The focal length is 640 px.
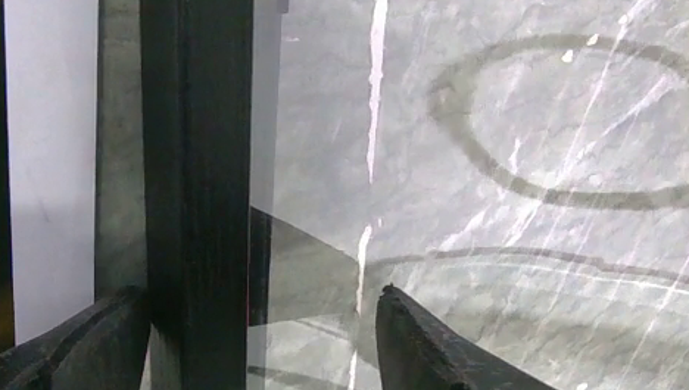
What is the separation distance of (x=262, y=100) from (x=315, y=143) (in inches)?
0.75

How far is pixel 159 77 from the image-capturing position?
0.13 m

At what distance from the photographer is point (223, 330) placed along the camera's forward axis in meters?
0.14

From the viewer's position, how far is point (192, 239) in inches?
5.24

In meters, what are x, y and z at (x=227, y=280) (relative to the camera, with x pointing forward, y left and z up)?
(0.141, 0.027, -0.019)

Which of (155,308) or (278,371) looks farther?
(278,371)

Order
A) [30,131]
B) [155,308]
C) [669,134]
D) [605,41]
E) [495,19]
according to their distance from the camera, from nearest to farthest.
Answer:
[30,131]
[155,308]
[495,19]
[605,41]
[669,134]

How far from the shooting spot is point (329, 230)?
0.563 feet

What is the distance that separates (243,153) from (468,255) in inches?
3.82

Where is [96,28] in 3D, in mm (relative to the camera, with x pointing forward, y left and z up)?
(122, 49, 33)

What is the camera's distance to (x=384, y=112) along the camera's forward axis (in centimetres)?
16.9

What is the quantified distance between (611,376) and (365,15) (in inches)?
8.08

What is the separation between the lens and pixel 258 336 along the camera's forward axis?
17.0 cm

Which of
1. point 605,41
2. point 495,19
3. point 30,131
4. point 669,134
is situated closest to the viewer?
point 30,131

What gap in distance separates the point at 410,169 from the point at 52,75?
9.8 cm

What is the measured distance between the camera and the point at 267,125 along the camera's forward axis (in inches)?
5.95

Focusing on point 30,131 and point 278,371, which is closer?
point 30,131

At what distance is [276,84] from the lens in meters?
0.15

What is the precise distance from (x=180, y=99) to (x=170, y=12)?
0.65 inches

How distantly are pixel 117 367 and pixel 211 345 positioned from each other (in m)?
0.03

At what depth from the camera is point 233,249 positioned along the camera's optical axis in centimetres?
14.0

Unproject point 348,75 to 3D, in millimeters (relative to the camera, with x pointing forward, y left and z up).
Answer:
(159, 0, 29)

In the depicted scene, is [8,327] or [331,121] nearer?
[8,327]
